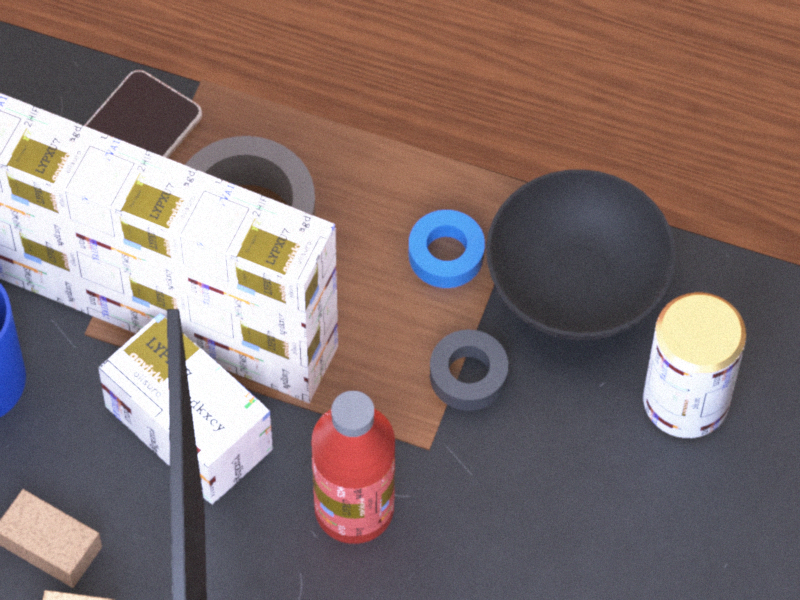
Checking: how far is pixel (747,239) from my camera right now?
3.24 metres

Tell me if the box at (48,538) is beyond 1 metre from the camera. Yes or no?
yes

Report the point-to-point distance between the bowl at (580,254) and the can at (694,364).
0.20 metres

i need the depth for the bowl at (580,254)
2.36 metres

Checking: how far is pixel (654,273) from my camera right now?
2.33 metres

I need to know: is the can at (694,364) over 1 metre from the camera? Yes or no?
yes

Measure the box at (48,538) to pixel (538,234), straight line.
0.45 metres

